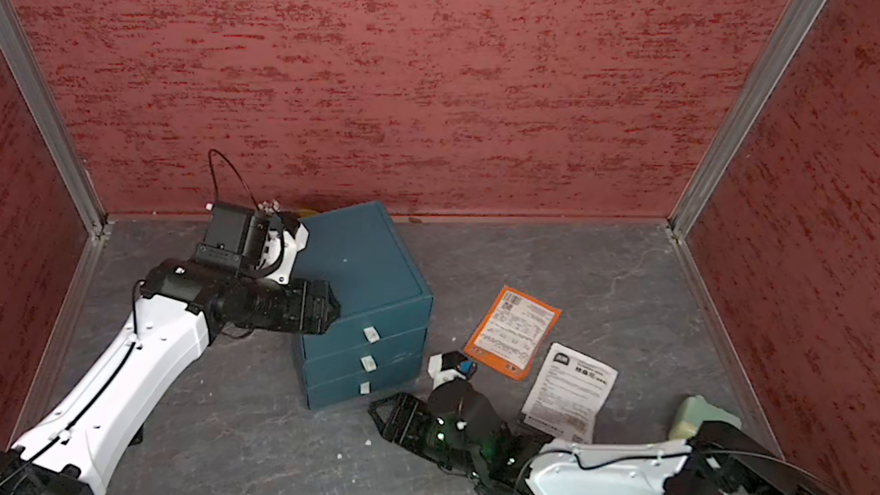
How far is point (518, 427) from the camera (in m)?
0.952
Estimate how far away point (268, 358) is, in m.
1.028
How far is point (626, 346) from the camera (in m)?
1.055
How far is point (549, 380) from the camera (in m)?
0.999
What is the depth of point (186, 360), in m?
0.557
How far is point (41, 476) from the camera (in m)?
0.442
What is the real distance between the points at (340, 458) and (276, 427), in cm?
11.2
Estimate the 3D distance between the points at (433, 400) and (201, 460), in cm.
40.4
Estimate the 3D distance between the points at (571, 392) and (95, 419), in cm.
75.4
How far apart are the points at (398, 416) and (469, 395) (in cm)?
13.8
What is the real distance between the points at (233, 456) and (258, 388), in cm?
11.8
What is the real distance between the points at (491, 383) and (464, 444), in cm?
31.9
